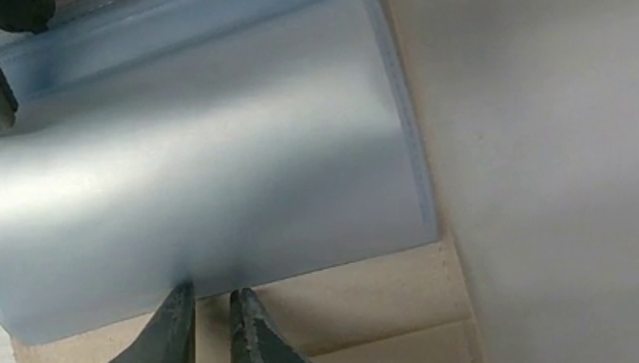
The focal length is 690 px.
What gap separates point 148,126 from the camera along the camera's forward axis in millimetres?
130

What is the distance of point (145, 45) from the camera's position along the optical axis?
0.136 meters

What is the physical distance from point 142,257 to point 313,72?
50 mm

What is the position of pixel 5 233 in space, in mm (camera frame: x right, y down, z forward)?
(-63, 10, 131)

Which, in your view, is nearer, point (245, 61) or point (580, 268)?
point (245, 61)

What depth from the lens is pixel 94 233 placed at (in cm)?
13.3

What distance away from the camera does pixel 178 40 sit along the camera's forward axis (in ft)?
0.447

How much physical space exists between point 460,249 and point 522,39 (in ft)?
0.146

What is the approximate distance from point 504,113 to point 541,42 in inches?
0.61

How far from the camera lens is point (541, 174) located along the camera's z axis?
150 millimetres

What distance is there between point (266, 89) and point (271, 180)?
0.017 m

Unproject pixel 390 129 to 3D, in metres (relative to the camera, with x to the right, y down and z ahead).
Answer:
(0.013, -0.009, 0.133)

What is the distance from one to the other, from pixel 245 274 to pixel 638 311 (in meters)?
0.082

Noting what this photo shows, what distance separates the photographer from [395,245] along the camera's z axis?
147mm

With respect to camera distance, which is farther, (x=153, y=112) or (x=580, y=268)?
(x=580, y=268)

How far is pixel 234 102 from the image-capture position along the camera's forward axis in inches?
5.13

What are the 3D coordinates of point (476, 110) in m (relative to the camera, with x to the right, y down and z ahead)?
(0.031, -0.014, 0.149)

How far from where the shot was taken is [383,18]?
0.454 feet

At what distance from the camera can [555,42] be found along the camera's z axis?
0.147 meters

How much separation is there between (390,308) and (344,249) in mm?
18
